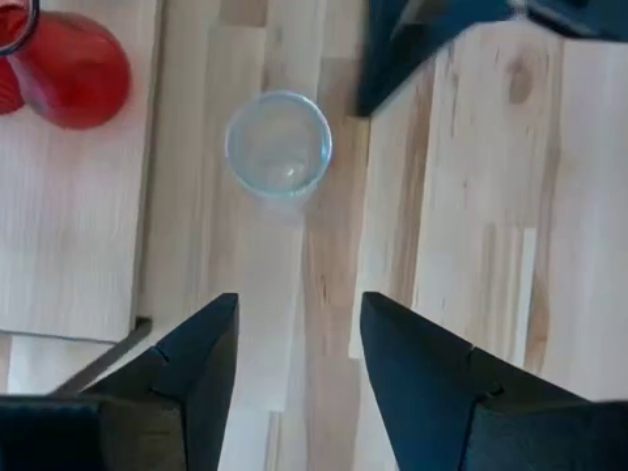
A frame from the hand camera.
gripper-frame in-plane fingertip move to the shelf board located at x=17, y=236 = 182 mm left; 41 mm down
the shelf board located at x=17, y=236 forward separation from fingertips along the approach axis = 176 mm
